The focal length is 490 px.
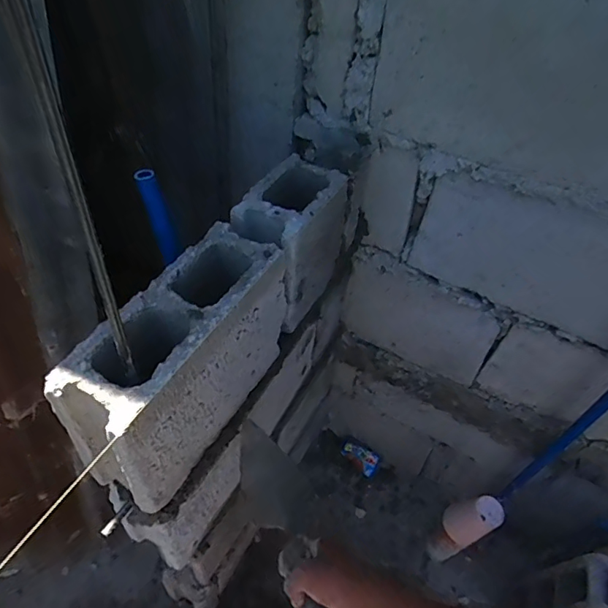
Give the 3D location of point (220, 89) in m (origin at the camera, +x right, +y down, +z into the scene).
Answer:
(-0.139, -0.357, 0.810)

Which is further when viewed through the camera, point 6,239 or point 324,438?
point 324,438

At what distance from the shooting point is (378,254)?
2.809 ft

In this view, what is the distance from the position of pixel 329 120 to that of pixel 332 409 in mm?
768

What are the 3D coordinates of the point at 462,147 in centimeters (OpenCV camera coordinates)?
(21.5, -21.2, 66.2)

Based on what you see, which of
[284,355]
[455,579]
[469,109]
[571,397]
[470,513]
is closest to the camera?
[469,109]

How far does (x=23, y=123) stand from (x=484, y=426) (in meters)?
0.921

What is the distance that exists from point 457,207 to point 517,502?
0.750 metres

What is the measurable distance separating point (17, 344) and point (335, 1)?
0.646 meters

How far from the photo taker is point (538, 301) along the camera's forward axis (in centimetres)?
75.4

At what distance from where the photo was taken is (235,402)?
61.1cm

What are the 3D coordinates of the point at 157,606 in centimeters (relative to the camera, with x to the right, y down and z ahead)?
(-30.7, 63.2, 101.8)

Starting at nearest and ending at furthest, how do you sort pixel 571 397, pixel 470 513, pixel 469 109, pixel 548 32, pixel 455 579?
pixel 548 32
pixel 469 109
pixel 571 397
pixel 470 513
pixel 455 579

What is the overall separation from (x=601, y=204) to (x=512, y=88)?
0.186 meters

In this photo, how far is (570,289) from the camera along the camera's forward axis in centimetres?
71.9

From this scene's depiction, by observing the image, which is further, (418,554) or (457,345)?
(418,554)

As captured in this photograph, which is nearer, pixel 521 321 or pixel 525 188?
pixel 525 188

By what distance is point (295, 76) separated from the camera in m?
0.722

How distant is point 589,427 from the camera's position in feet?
2.826

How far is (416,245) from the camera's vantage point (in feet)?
2.643

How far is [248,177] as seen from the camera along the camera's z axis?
0.899 metres

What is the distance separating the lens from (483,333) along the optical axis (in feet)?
2.772

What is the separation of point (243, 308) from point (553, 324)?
51.6cm
